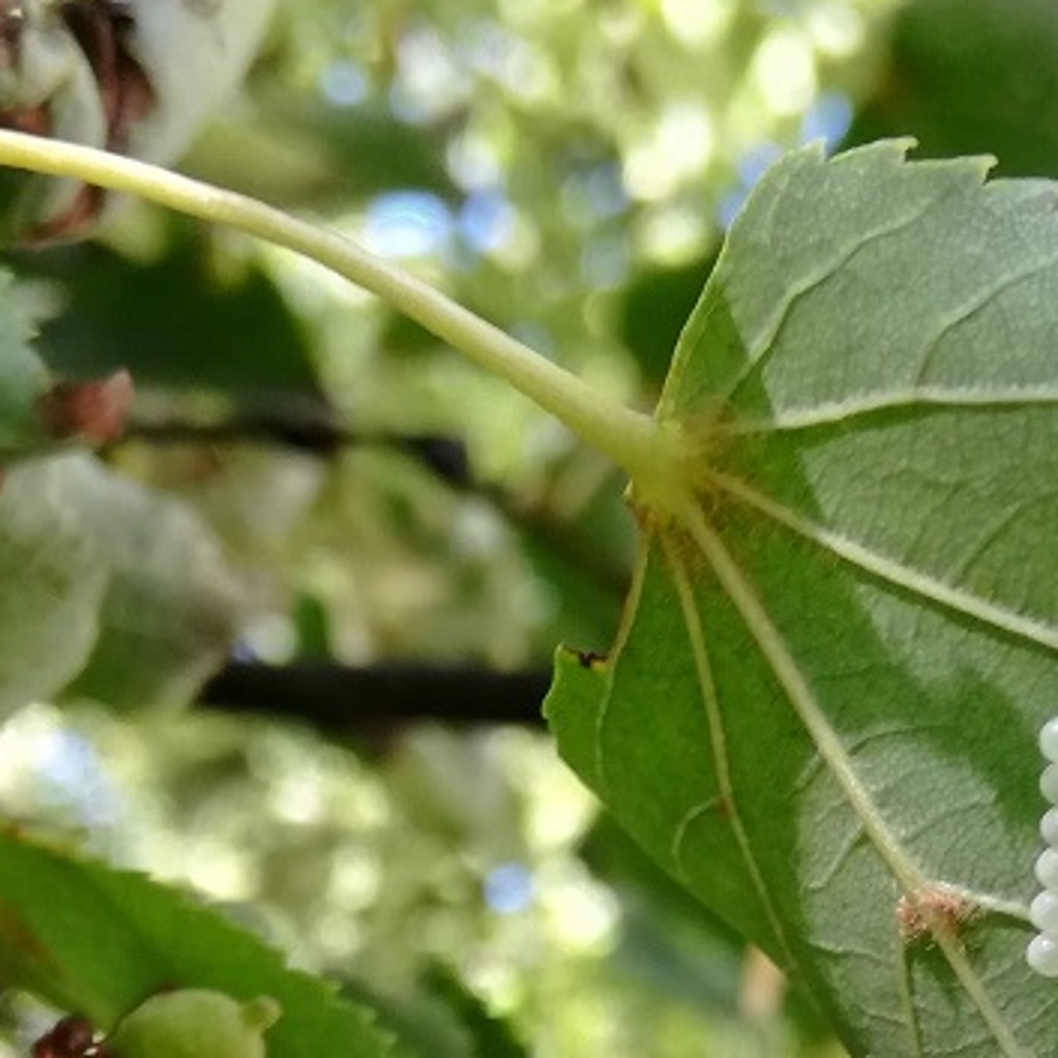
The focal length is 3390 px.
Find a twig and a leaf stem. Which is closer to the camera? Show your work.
Twig: pixel (379, 693), depth ≈ 17.7 cm
Leaf stem: pixel (97, 172), depth ≈ 11.1 cm
Comparison: 11.1 < 17.7
Answer: leaf stem
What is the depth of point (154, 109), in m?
0.135
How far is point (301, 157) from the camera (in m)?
0.200
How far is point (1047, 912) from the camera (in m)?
0.111
